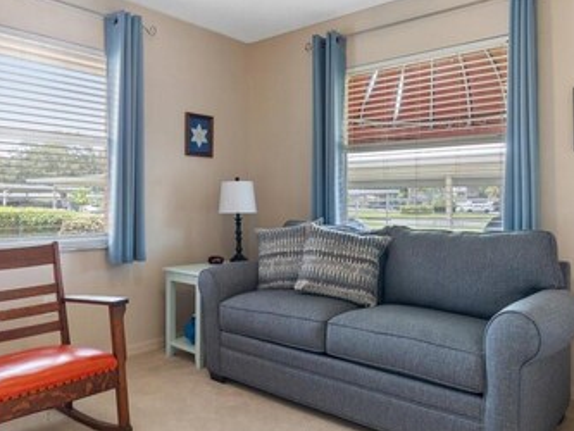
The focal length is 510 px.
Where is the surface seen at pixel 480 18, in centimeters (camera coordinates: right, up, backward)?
(117, 121, -313)

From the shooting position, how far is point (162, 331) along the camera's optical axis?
3724 mm

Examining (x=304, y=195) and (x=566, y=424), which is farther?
(x=304, y=195)

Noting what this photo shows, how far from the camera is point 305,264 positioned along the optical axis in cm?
302

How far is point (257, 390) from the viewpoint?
2.95 metres

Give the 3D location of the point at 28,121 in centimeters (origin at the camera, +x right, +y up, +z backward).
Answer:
(-156, 57, -295)

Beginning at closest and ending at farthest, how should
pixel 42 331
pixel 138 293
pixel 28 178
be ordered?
pixel 42 331 → pixel 28 178 → pixel 138 293

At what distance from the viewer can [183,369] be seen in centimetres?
326

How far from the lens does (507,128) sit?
2.95 m

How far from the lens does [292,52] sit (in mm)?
4049

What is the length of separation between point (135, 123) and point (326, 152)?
4.47 feet

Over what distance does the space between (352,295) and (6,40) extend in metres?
2.46

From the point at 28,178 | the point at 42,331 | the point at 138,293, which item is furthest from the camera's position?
the point at 138,293

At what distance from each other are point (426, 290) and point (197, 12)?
254cm

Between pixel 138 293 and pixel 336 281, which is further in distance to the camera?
pixel 138 293

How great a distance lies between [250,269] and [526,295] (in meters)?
1.57

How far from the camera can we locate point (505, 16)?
9.95 feet

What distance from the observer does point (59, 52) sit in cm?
308

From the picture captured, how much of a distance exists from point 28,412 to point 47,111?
1826 millimetres

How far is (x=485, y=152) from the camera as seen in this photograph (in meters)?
3.19

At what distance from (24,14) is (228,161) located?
1856mm

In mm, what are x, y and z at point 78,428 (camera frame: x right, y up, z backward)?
(-1004, -1016, -2418)
